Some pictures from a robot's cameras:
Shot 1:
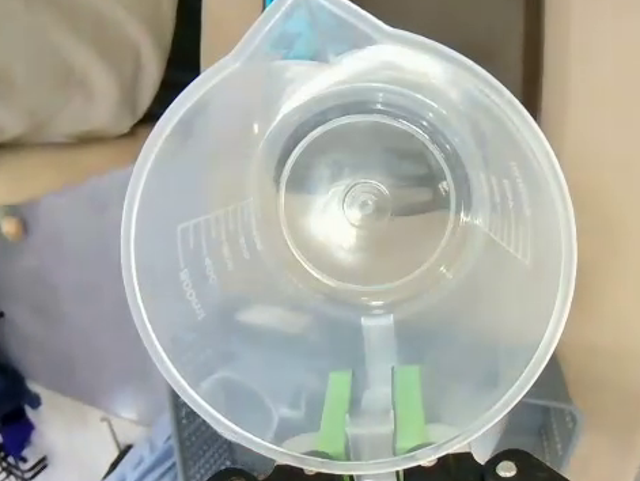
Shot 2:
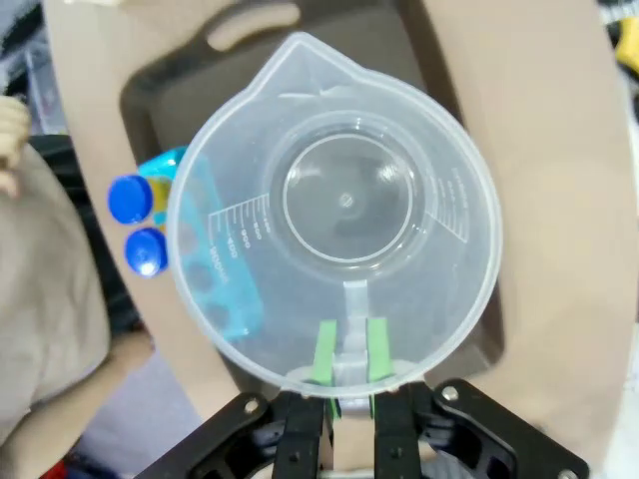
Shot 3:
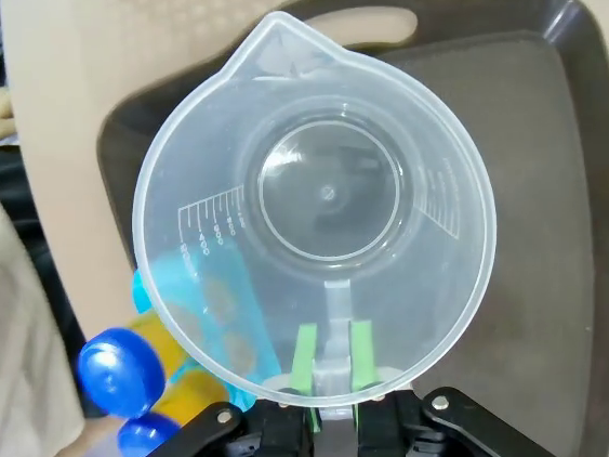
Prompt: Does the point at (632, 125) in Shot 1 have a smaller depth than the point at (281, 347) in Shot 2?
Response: nope

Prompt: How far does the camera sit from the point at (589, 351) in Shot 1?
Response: 503mm

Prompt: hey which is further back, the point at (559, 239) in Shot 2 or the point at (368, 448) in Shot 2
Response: the point at (368, 448) in Shot 2

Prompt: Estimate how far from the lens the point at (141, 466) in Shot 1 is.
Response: 1404mm

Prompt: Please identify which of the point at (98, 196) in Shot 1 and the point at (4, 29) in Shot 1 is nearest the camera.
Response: the point at (4, 29) in Shot 1

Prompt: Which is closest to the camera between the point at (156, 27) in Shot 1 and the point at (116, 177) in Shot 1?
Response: the point at (156, 27) in Shot 1

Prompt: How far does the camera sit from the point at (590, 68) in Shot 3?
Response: 160mm

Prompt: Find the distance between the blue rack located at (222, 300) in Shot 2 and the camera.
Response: 117mm

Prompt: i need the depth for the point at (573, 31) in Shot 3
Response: 158mm

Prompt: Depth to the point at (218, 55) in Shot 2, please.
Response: 292mm

